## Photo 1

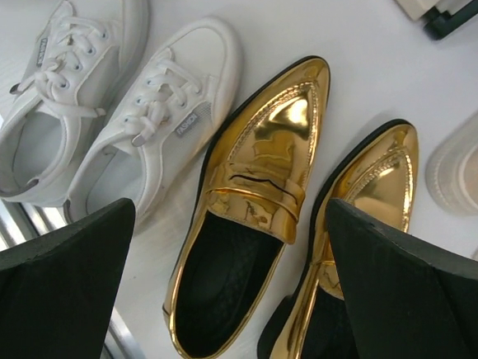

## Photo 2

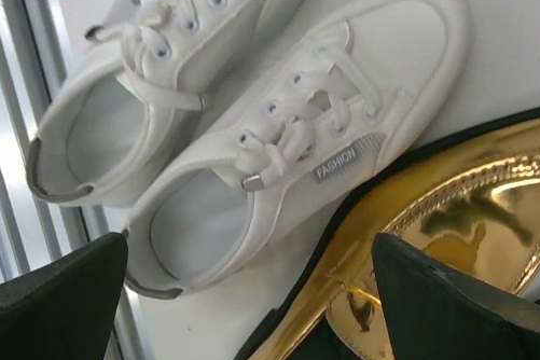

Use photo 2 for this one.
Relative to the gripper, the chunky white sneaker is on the right.
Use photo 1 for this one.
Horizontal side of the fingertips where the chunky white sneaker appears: left
